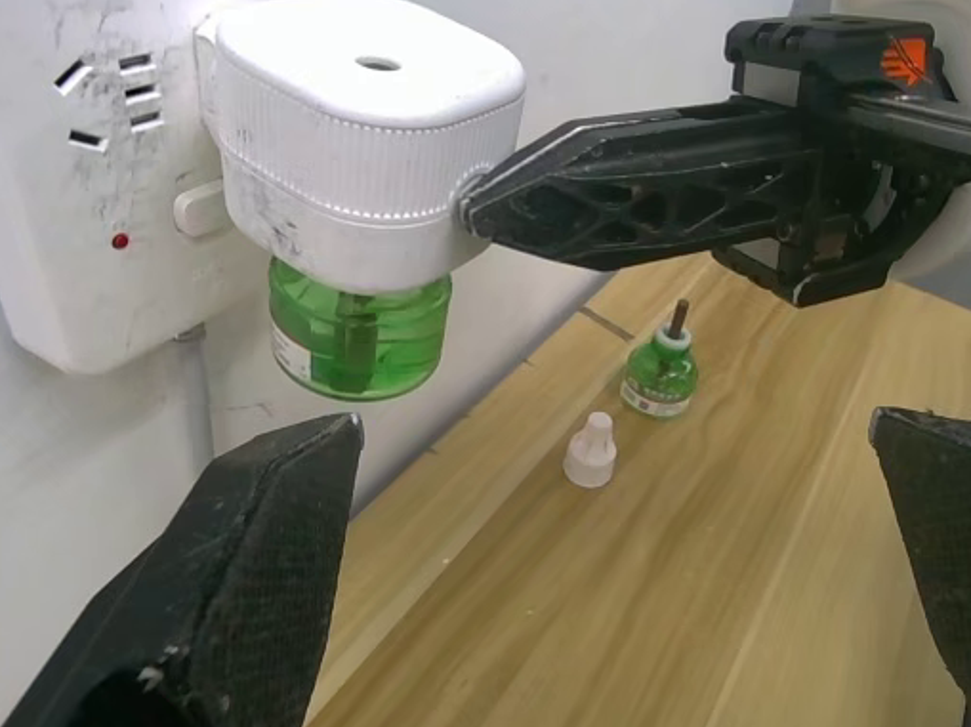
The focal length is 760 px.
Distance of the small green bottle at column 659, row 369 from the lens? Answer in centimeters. 44.8 centimetres
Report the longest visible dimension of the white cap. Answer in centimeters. 4.2 centimetres
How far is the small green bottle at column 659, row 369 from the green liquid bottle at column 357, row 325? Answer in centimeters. 29.9 centimetres
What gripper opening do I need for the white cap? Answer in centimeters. 2.6 centimetres
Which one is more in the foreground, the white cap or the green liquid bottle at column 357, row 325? the green liquid bottle
